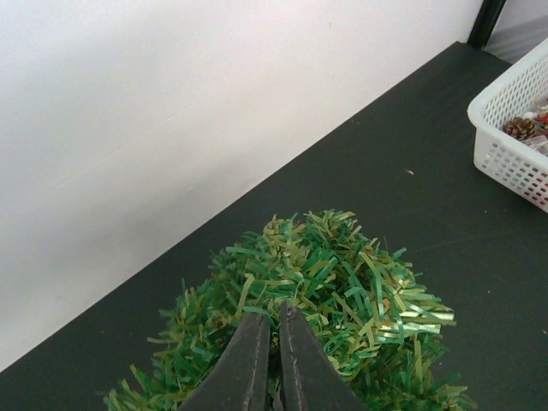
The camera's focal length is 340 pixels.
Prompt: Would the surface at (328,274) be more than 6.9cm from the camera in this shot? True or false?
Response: True

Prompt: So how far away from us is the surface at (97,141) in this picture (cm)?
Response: Approx. 30.9cm

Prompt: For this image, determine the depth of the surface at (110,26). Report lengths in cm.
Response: Approx. 25.7cm

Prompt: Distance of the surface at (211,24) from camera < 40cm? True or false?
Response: True

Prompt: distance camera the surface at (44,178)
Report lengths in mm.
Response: Approx. 300mm

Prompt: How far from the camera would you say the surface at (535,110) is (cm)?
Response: Approx. 51.3cm

